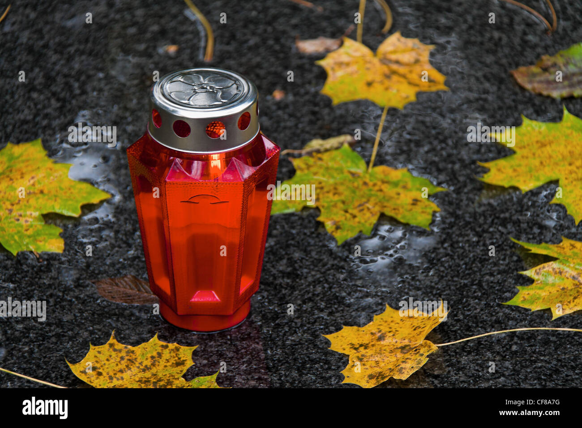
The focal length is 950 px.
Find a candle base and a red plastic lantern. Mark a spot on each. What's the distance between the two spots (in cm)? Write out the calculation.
Candle base: pixel (205, 319), depth ≈ 63.1 cm
Red plastic lantern: pixel (204, 195), depth ≈ 57.4 cm
Difference in the image plane ≈ 8.1 cm
Depth difference = 63.1 - 57.4 = 5.7 cm
Straight-line distance = √(difference in the image plane² + depth difference²) = √(8.1² + 5.7²) = 9.9 cm
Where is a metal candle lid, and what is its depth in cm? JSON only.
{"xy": [203, 110], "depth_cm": 54.9}
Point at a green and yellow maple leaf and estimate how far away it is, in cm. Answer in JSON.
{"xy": [356, 193], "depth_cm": 72.6}
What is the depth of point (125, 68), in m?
0.82
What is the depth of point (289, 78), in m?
0.84
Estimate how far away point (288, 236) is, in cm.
71.9
